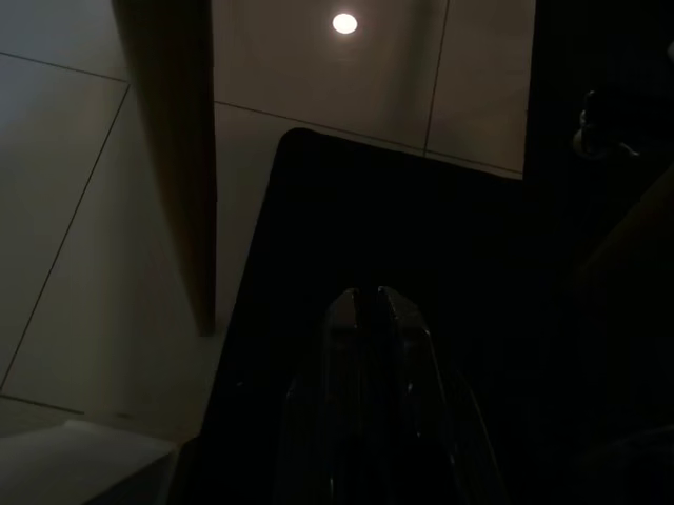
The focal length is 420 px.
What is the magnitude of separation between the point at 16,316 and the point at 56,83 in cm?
44.2

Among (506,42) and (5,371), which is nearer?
(5,371)

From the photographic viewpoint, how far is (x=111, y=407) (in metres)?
0.640

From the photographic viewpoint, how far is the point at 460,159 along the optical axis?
83.3cm

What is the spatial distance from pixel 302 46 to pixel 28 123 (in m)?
0.537

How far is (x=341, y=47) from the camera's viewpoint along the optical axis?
2.849 feet

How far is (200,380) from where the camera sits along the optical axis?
66.4 centimetres

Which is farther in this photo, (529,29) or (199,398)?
(529,29)

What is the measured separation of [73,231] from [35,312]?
14.4 centimetres

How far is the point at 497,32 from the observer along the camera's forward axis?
92.6 cm

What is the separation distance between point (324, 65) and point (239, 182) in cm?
30.6

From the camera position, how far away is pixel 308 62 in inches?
33.65

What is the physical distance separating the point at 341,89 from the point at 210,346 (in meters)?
0.549

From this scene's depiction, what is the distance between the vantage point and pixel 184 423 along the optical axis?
64.3 centimetres

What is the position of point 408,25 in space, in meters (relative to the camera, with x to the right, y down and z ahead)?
(0.148, -0.492, 0.905)

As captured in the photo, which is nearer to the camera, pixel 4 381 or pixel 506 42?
pixel 4 381

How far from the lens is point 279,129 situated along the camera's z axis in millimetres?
811

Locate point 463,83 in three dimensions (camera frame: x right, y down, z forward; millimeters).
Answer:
(260, -357, 881)

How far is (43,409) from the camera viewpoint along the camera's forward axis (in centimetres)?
63.0

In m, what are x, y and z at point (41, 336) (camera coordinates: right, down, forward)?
(-0.470, 0.129, 0.661)

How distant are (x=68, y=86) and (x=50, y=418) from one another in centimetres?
59.4
